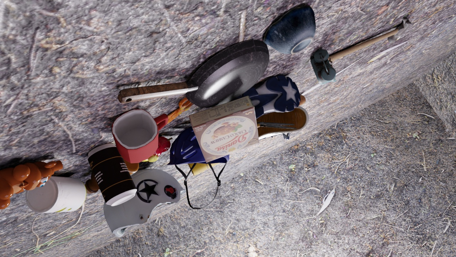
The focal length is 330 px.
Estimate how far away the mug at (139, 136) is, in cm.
67.9
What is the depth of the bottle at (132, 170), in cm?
83.6
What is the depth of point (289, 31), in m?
0.609
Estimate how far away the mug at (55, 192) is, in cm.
75.5
